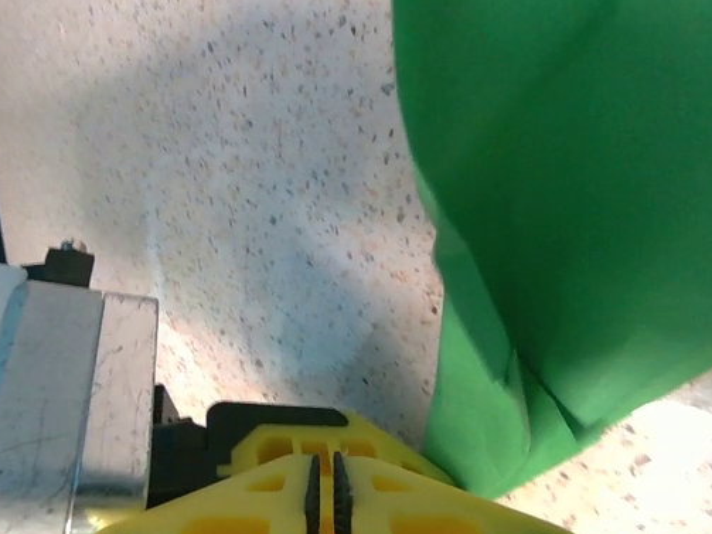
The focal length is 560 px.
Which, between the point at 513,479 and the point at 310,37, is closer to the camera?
the point at 513,479

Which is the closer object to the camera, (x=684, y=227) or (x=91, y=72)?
(x=684, y=227)

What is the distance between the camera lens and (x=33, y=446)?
7.3 centimetres

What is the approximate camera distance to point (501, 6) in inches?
4.62

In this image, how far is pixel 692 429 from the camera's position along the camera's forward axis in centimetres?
10.9

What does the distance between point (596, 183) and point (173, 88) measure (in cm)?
19.3

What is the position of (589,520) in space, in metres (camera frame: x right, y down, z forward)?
(0.053, 0.058, 0.128)

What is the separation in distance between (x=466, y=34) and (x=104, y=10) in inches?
9.41

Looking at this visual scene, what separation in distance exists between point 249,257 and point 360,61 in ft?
0.30

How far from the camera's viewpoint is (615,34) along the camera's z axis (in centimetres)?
10.3

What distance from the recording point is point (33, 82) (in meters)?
0.41

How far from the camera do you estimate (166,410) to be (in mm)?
169

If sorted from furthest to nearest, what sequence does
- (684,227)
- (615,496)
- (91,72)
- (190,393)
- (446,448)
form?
(91,72) > (190,393) > (446,448) > (615,496) > (684,227)

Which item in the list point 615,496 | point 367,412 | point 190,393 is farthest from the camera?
point 190,393

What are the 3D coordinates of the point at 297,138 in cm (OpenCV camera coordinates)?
(-1.9, -4.2, 18.2)

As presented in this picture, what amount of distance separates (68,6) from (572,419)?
1.162 ft

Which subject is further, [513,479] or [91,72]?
[91,72]

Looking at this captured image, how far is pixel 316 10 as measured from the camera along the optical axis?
0.543 feet

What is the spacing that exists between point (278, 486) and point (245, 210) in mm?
150

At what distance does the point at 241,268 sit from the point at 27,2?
0.32m

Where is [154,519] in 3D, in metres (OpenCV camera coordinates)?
(-0.025, 0.031, 0.066)

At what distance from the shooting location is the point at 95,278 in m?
0.37

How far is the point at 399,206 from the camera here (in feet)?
0.51
